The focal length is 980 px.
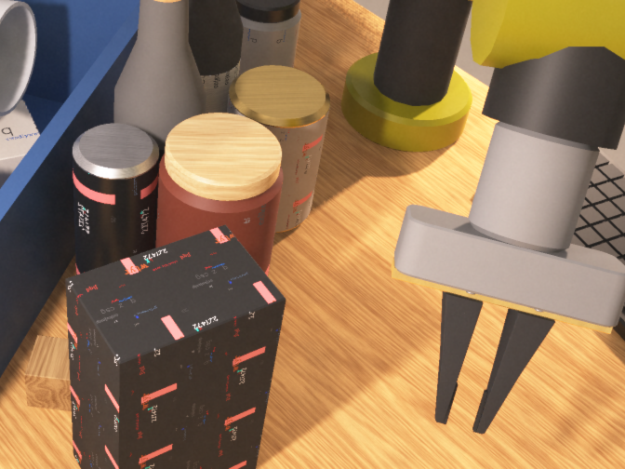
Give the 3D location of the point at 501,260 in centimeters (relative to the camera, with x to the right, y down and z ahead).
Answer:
(9.0, 1.2, 47.2)

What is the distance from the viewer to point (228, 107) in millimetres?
709

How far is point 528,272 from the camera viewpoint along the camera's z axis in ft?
1.550

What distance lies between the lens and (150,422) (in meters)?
0.501

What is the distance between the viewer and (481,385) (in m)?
0.679

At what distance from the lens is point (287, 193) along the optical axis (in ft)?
2.395

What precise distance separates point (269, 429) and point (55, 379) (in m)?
0.138

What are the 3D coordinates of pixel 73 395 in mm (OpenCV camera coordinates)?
(-134, 91, 548)

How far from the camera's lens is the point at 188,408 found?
0.513 m

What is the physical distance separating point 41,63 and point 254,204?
325mm

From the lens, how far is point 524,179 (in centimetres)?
46.4

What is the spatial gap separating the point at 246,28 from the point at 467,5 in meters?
0.183

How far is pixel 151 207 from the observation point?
62.1cm

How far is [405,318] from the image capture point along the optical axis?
2.345 feet

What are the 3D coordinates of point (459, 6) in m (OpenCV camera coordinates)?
(0.118, -0.183, 0.792)
